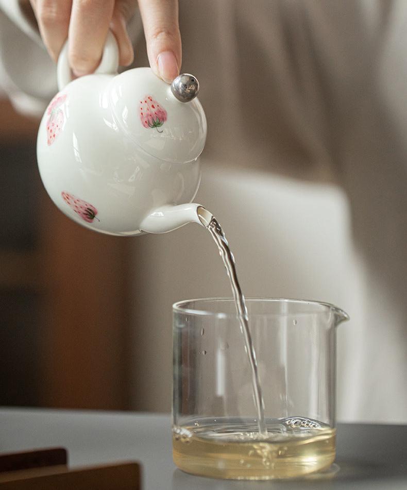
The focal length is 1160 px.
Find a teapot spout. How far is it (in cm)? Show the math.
Pixel: (175, 217)
Endpoints: (140, 224), (210, 213)
Apparent size = sqrt((210 - 140)^2 + (224 - 213)^2) = 71 px
Real size ≈ 3.3 cm
Depth = focal length * real size / apparent size = 1160 * 3.3 / 71 = 53.9 cm
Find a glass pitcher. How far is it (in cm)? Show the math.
Pixel: (231, 390)
Endpoints: (239, 478), (270, 299)
Apparent size = sqrt((270 - 239)^2 + (478 - 299)^2) = 182 px
Real size ≈ 8.3 cm
Depth = focal length * real size / apparent size = 1160 * 8.3 / 182 = 52.9 cm
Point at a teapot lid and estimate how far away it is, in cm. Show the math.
Pixel: (160, 114)
Endpoints: (116, 76), (202, 149)
Apparent size = sqrt((202 - 116)^2 + (149 - 76)^2) = 113 px
Real size ≈ 5.2 cm
Depth = focal length * real size / apparent size = 1160 * 5.2 / 113 = 53.4 cm
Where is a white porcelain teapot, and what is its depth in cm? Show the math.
Pixel: (123, 148)
Endpoints: (65, 45), (168, 230)
Apparent size = sqrt((168 - 65)^2 + (230 - 45)^2) = 212 px
Real size ≈ 10.0 cm
Depth = focal length * real size / apparent size = 1160 * 10.0 / 212 = 54.7 cm
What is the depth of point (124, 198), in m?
0.552
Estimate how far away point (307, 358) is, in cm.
53.3
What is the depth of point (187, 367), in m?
0.538
